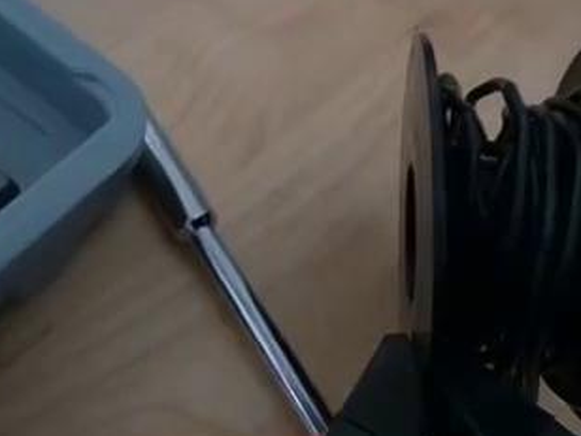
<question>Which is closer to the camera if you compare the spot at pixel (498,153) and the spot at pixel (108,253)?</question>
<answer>Should be the spot at pixel (498,153).</answer>
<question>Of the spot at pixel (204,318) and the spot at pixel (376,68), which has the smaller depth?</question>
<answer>The spot at pixel (204,318), by the look of it.</answer>
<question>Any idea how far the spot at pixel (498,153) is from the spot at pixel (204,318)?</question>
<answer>About 6.9 centimetres.</answer>
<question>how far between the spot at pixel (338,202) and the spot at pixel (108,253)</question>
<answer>Roughly 5.3 centimetres.</answer>
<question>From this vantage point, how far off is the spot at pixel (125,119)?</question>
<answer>Roughly 12.0 centimetres.</answer>
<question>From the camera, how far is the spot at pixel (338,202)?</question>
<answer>14.9 centimetres from the camera.</answer>
